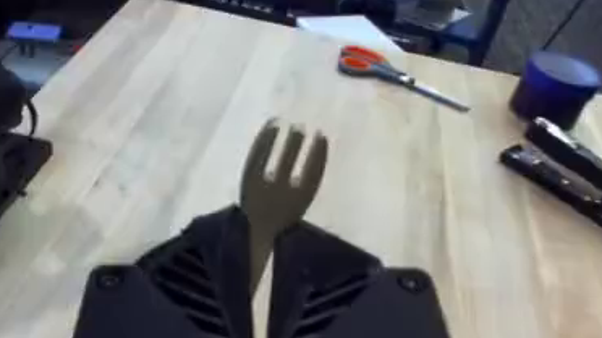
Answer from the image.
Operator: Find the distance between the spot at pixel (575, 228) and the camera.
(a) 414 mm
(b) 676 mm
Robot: (b) 676 mm
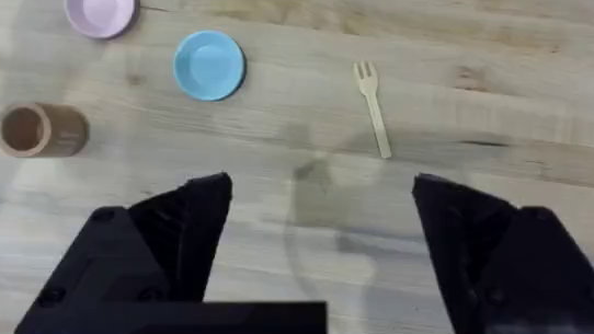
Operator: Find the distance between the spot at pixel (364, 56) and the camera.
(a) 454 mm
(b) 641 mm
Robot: (a) 454 mm
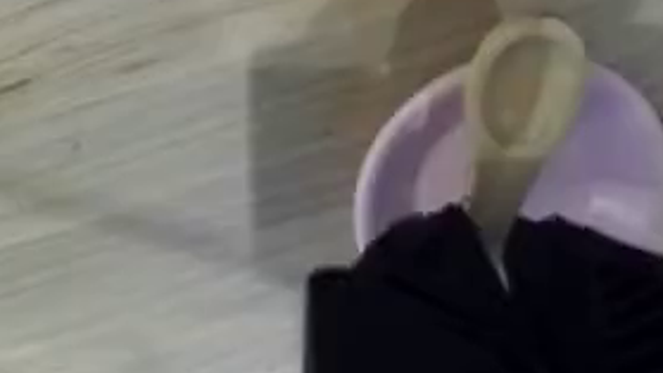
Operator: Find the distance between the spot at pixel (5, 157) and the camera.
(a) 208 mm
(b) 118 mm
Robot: (a) 208 mm
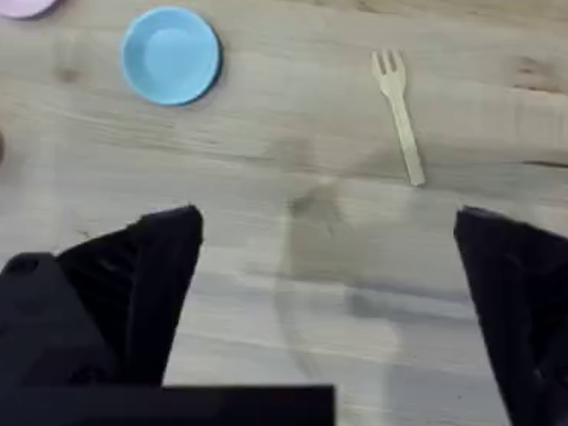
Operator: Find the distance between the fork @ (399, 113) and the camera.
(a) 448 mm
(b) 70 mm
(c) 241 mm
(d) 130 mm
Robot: (a) 448 mm
